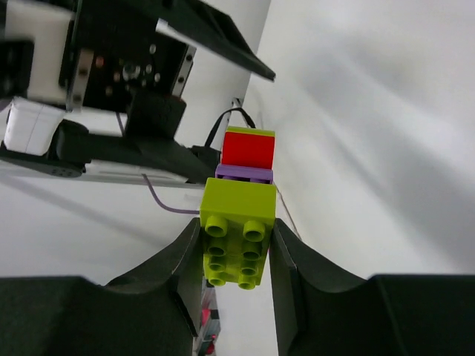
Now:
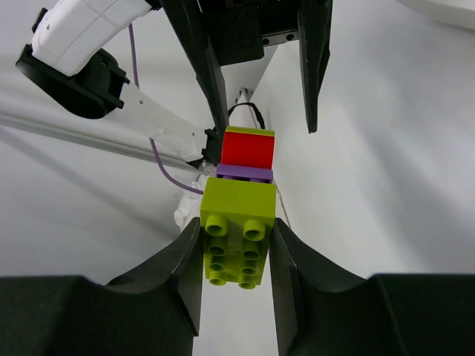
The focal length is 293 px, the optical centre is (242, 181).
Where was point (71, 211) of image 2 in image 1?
[89, 245]
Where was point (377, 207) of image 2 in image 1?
[369, 189]
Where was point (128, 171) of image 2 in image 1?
[137, 199]
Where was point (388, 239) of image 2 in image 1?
[384, 220]
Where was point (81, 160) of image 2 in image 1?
[90, 194]
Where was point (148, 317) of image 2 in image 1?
on the gripper
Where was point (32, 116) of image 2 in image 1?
hidden
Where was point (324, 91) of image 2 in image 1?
[304, 84]
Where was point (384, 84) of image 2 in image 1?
[357, 64]
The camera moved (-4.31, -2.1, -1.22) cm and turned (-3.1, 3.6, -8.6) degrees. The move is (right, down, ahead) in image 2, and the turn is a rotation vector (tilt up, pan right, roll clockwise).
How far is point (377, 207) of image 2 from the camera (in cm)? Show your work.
Match in image 1: (369, 189)
Lens distortion: small
With the camera's turn undone = (369, 189) rotated by (3.1, -3.6, 8.6) degrees = (346, 190)
Parallax in x = 346 - 377 = -31 px
Pixels from centre = 346 - 242 = 104 px
Depth = (focal length × move right - pixels from centre × move ahead) / parallax = (293 × (-4.31) - 104 × (-1.22)) / (-31) = (-1262.83 - (-126.88)) / (-31) = -1135.95 / (-31) = 36.6 cm
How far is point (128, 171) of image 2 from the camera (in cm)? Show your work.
Match in image 1: (137, 199)
Lens distortion: small
With the camera's turn undone = (137, 199) rotated by (3.1, -3.6, 8.6) degrees = (115, 166)
Parallax in x = 115 - 128 = -13 px
Pixels from centre = 115 - 242 = -127 px
Depth = (focal length × move right - pixels from centre × move ahead) / parallax = (293 × (-4.31) - (-127) × (-1.22)) / (-13) = (-1262.83 - 154.94) / (-13) = -1417.77 / (-13) = 109.1 cm
